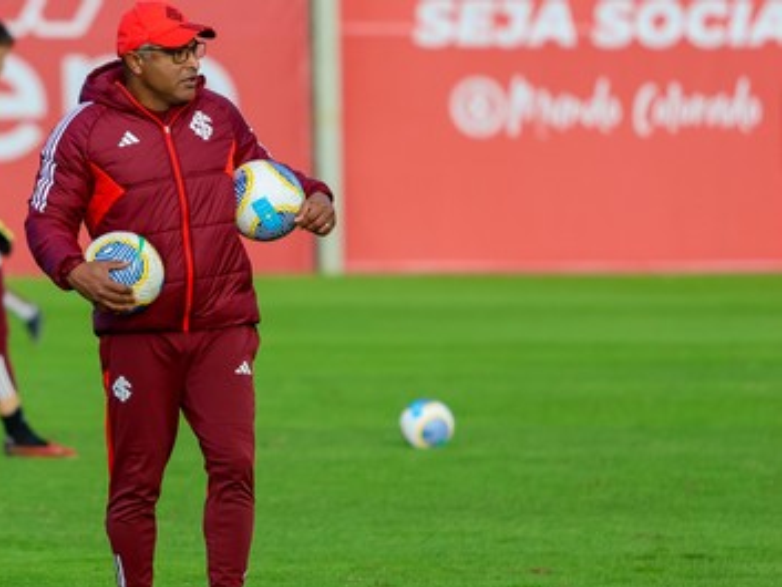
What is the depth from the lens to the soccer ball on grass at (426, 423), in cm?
2918.7
